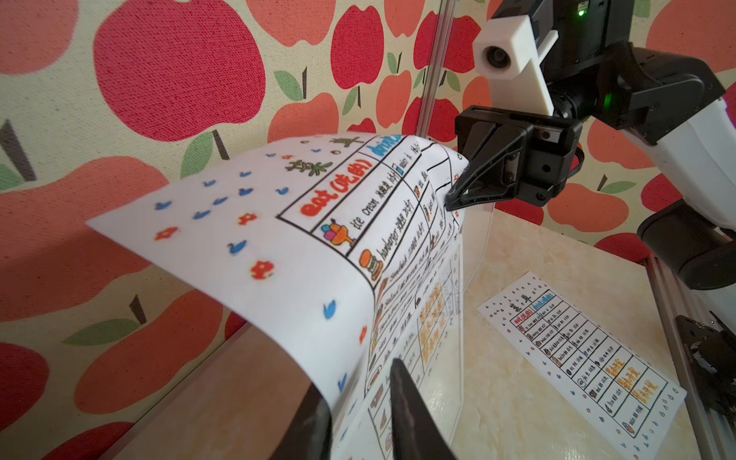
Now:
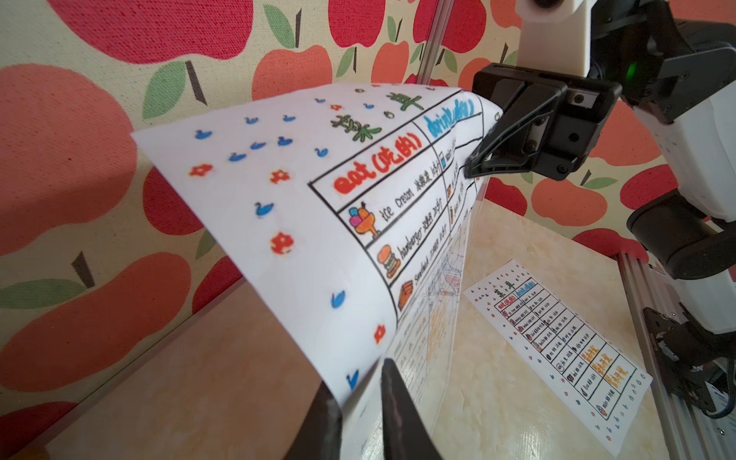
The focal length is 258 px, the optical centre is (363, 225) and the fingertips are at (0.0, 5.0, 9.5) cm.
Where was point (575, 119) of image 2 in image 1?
[544, 152]
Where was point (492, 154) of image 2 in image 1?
[470, 188]
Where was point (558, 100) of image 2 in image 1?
[525, 138]
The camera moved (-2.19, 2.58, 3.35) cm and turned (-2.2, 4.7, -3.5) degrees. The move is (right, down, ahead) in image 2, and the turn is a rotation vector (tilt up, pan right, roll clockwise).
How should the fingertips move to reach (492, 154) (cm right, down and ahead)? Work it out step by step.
In image 1: (470, 188)
Lens distortion: small
With the camera's turn undone = (470, 188) rotated by (2.2, -4.7, 3.5) degrees = (449, 185)
Parallax in x = 449 - 492 = -43 px
Pixels from centre = 449 - 363 = 86 px
Depth = (focal length · move right - pixels from centre · move ahead) / parallax = (258 · (-2.19) - 86 · 3.35) / (-43) = (-565.02 - 288.1) / (-43) = -853.12 / (-43) = 19.8 cm
Right of the camera ≈ 10.0 cm
Down from the camera ≈ -5.1 cm
Offset = (right, down, depth) - fingertips = (10.0, -5.1, 19.8) - (0.0, 5.0, 9.5) = (10.0, -10.1, 10.3) cm
Between the fingers? no
